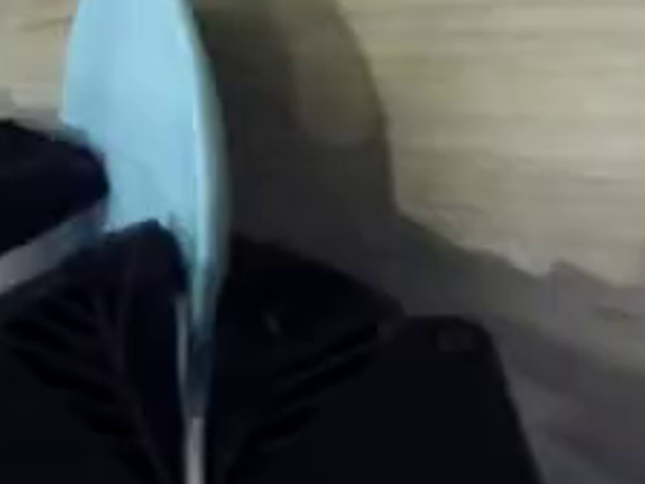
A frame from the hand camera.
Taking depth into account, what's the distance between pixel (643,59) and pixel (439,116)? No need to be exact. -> 0.04 meters
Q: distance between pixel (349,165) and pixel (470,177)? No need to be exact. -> 0.03 meters
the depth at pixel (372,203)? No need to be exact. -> 0.21 meters
